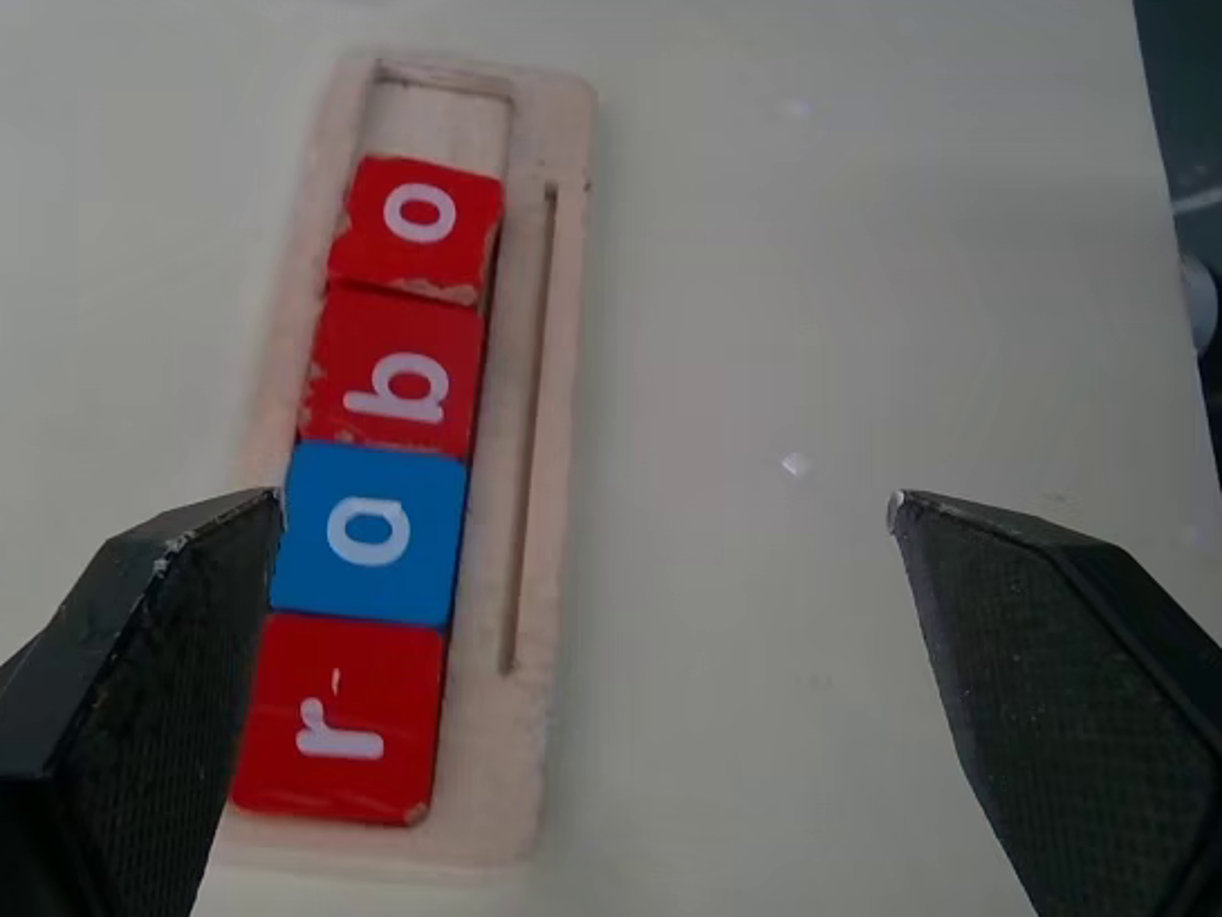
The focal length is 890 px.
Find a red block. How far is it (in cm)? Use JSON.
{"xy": [422, 229], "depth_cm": 17.7}
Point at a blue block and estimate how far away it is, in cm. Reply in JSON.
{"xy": [371, 514], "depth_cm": 15.6}
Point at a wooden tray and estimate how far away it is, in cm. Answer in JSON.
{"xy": [516, 126], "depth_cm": 19.8}
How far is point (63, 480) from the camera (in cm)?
15.7
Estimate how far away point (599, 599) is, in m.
0.161
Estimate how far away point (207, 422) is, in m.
0.166
